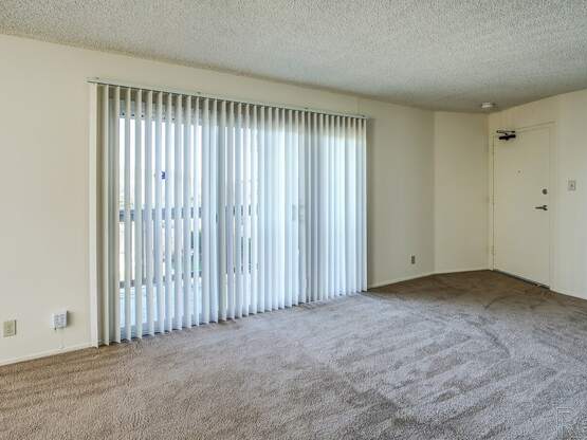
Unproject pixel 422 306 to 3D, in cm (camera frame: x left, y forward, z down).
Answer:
(-140, 413, 93)

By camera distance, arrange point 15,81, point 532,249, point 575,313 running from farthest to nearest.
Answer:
point 532,249 > point 575,313 > point 15,81

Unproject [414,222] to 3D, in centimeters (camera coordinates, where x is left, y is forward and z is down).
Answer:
(-170, 535, 4)

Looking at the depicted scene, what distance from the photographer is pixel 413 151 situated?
5.31m

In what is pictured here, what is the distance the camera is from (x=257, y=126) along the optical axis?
12.8 ft

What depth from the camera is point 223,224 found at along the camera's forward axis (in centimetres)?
371

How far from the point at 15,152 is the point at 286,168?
2.27 meters

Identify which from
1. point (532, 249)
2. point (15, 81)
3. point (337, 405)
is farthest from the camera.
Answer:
point (532, 249)

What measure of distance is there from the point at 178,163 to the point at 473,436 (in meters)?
2.94

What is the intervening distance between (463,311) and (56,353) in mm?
3699

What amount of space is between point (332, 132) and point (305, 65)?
1.06 meters

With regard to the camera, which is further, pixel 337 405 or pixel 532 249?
pixel 532 249

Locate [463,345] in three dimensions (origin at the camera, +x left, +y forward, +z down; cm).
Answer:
(-138, 307, 102)

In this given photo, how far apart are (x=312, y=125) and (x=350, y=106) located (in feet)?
2.16

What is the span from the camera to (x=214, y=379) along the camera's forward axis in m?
2.62

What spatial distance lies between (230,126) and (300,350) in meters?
2.15

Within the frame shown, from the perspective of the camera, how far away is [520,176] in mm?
5277

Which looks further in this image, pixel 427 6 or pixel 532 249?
pixel 532 249

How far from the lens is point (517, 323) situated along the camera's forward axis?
356cm

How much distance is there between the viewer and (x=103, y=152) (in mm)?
3186

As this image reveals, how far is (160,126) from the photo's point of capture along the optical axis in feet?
11.0

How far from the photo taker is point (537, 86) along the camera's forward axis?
4126 millimetres

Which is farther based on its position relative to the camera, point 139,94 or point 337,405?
point 139,94
